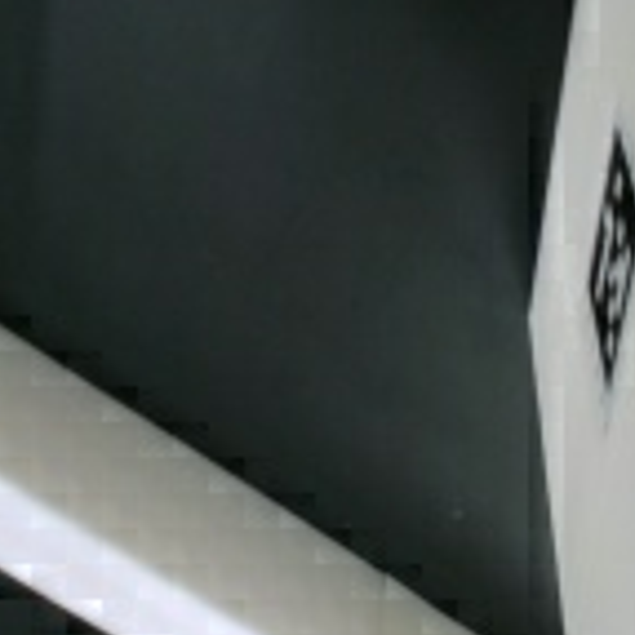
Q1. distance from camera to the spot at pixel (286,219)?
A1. 18.8 centimeters.

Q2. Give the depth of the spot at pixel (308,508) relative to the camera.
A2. 22.1 centimeters.

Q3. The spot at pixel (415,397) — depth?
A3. 20.1 centimeters.

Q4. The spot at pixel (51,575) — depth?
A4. 20.0 centimeters.

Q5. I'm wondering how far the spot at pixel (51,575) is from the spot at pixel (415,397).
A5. 10.6 centimeters.

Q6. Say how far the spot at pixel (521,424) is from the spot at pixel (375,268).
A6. 5.1 centimeters.

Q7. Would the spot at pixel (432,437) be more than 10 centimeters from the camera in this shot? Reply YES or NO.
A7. YES.

